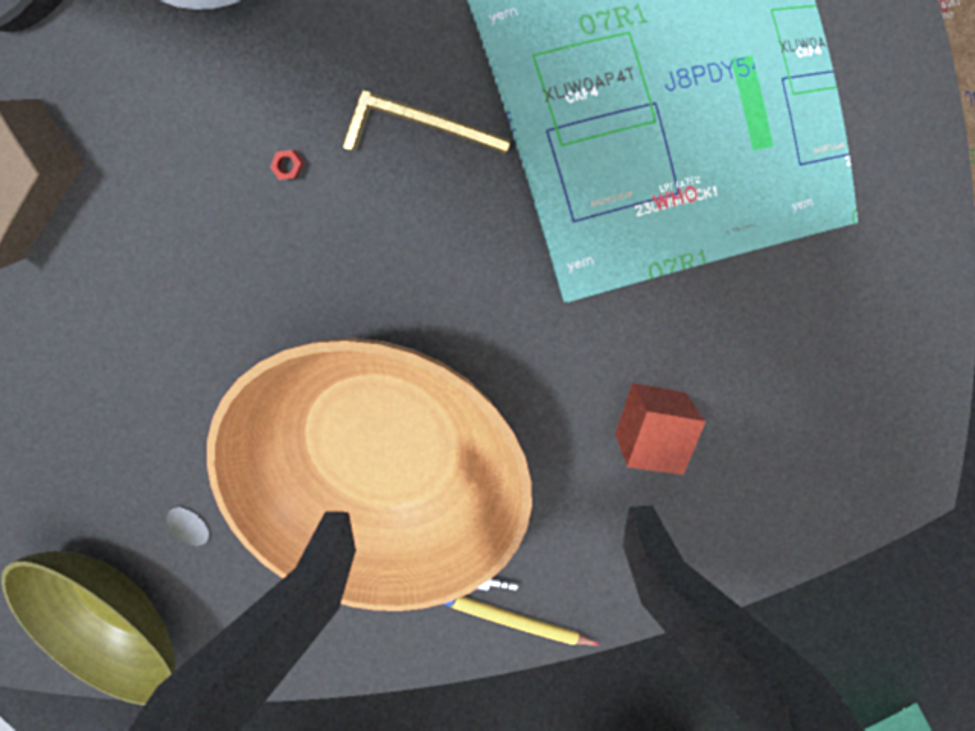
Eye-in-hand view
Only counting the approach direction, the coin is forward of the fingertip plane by 3 inches.
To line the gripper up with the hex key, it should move 1 inch left and 4 inches up.
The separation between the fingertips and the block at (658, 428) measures 3 inches.
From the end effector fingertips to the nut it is 5 inches.
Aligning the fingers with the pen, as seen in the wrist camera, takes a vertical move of 5 inches down.
